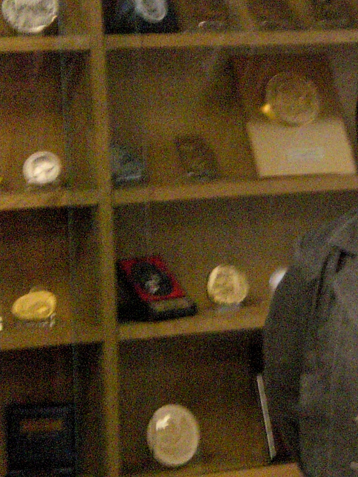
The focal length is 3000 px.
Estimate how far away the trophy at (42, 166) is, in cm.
438.5
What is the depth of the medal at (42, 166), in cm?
438.5
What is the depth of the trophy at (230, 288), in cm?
452.0
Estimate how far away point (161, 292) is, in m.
4.417
